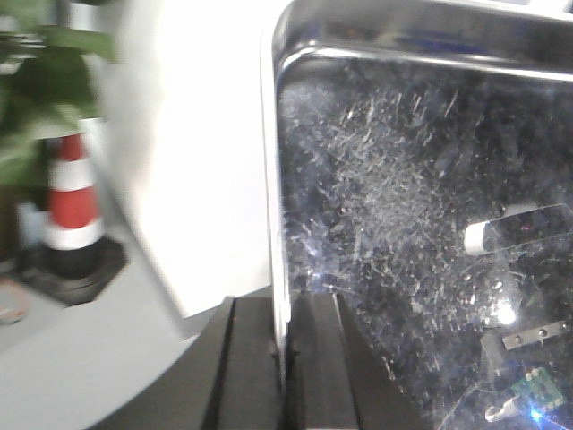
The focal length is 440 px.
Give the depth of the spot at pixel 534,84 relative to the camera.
roughly 22.4 cm
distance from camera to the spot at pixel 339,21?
roughly 18.7 cm
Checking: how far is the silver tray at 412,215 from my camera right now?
roughly 18.5 cm
